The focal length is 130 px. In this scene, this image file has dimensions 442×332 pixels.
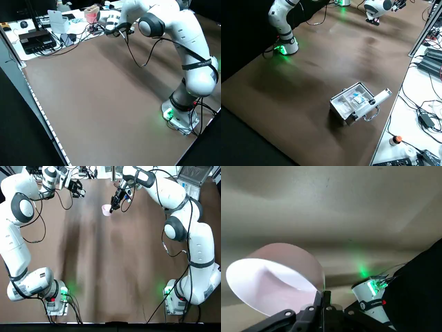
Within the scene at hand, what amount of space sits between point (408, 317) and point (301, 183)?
0.814 m

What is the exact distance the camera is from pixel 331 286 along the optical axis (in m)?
0.676

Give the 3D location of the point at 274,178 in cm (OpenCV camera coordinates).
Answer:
(-9.2, -11.4, 21.3)

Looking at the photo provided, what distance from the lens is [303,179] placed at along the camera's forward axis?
227 millimetres

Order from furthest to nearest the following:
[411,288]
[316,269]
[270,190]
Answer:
[411,288], [270,190], [316,269]

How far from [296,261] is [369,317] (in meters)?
0.082

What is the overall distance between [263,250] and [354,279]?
608 millimetres

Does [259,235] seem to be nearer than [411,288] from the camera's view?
Yes

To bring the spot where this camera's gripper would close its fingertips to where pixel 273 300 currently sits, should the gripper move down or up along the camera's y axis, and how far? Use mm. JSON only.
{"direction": "down", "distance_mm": 22}

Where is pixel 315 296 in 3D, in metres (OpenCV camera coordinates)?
(-0.016, 0.047, 0.134)

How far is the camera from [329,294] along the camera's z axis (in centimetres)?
14.0

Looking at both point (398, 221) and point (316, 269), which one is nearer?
point (316, 269)

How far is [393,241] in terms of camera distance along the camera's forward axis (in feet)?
1.598

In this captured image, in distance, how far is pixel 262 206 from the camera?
243 mm

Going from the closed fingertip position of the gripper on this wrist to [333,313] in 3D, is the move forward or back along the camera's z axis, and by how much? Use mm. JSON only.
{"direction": "back", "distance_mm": 53}

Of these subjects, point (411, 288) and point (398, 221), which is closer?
point (398, 221)

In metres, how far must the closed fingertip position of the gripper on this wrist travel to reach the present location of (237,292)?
0.105

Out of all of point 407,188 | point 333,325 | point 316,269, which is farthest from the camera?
point 407,188

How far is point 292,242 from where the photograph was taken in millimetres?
342

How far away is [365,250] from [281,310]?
0.355 m

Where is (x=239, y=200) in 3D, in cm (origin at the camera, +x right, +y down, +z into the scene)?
(-15.6, -8.3, 22.3)

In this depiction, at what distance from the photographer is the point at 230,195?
8.46 inches

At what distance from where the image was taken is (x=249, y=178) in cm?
20.3

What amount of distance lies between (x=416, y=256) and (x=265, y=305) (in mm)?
729

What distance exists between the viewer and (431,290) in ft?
2.031

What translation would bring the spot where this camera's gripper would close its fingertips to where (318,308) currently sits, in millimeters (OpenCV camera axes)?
(-3, -4, -43)

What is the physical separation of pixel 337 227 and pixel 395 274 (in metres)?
0.612
